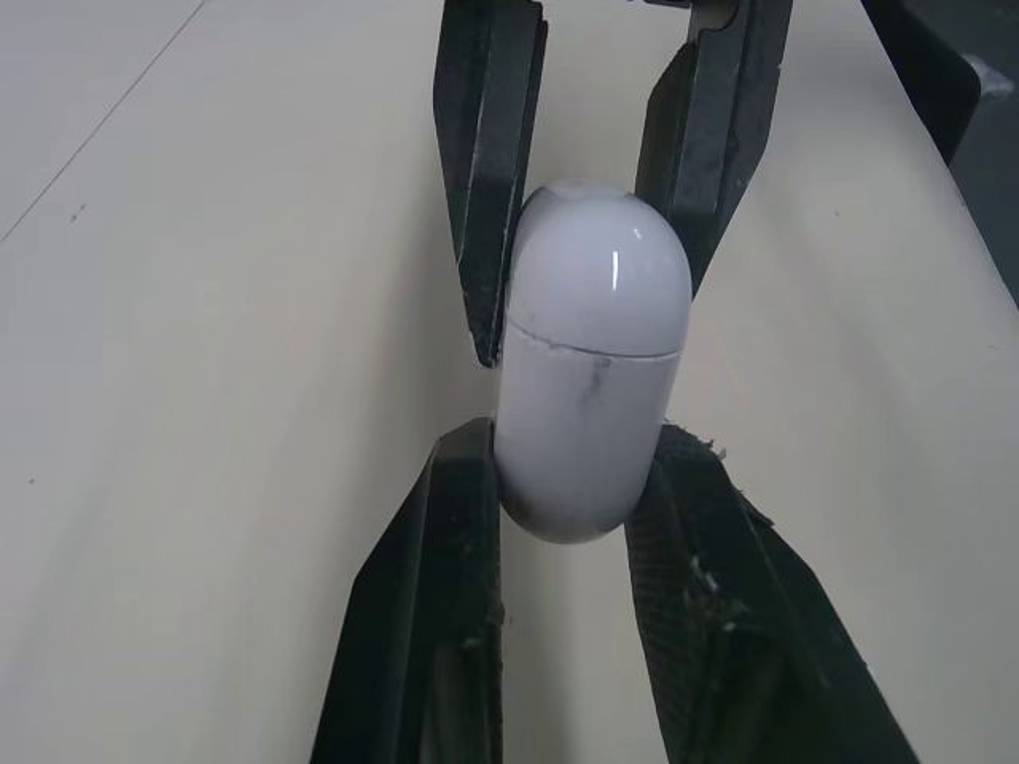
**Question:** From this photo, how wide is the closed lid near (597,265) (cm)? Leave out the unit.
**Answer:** 2.0

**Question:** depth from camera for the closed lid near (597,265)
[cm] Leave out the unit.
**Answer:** 6.6

